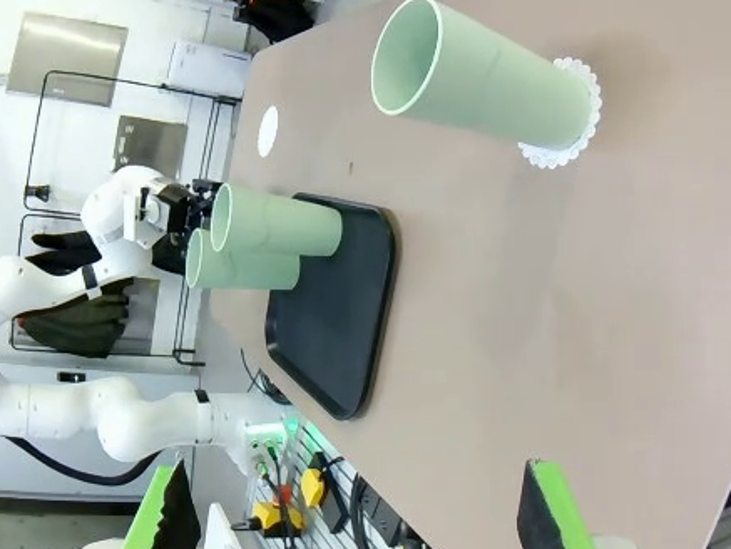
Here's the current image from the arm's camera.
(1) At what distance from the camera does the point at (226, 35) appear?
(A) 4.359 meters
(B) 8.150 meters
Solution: A
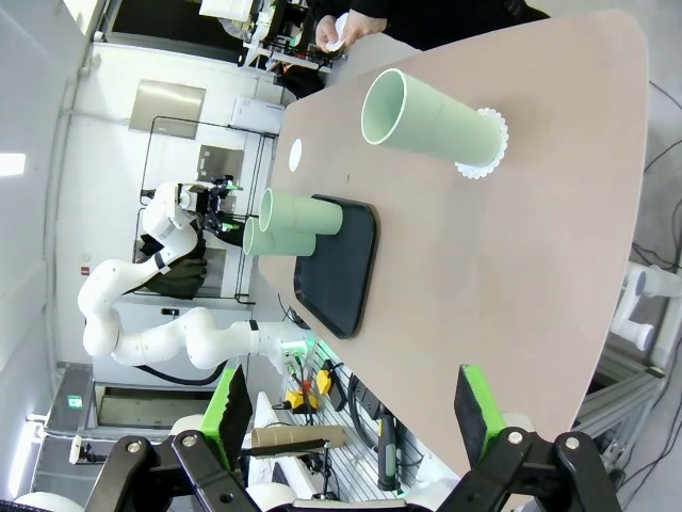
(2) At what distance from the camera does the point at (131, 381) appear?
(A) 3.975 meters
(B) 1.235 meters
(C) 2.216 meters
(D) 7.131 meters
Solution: A
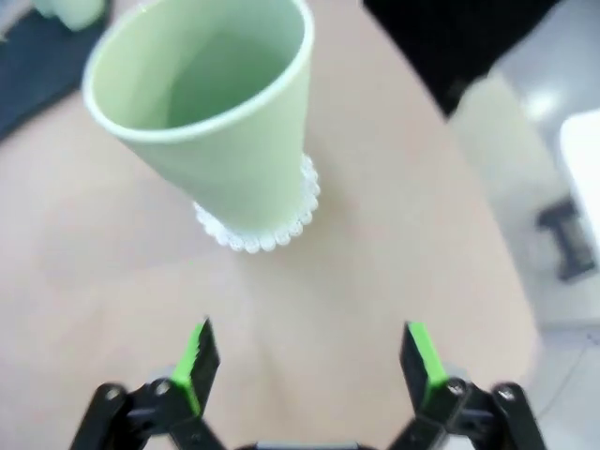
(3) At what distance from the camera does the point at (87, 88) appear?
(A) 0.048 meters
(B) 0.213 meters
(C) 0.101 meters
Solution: C
